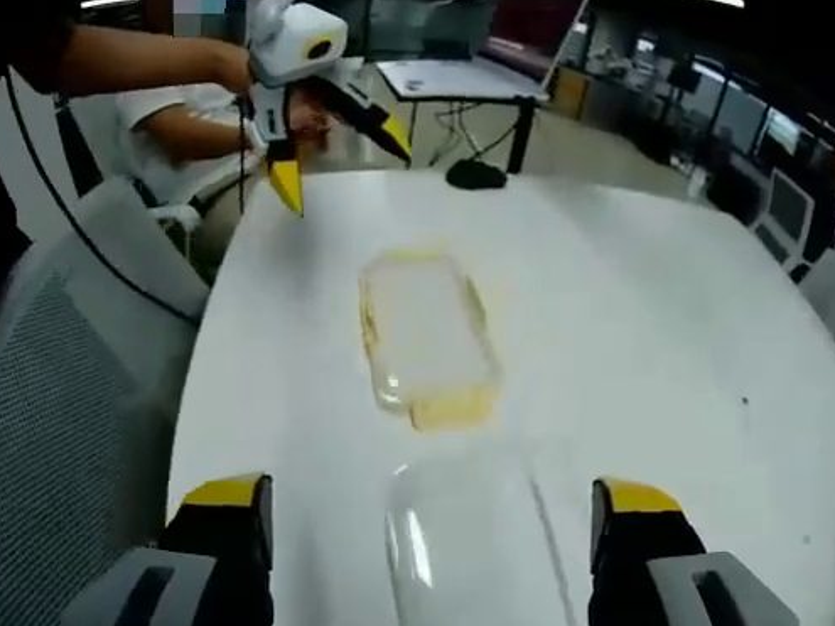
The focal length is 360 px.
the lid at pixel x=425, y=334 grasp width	11.4 centimeters
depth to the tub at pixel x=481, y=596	17.9 centimeters
